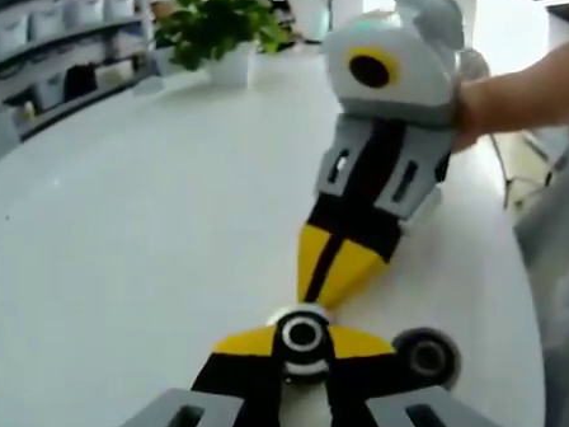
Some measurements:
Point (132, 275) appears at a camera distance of 18 centimeters.
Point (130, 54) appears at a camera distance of 213 centimeters.
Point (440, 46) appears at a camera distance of 10 centimeters.
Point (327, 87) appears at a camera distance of 65 centimeters.
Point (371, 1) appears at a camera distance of 361 centimeters.
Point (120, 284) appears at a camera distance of 17 centimeters.
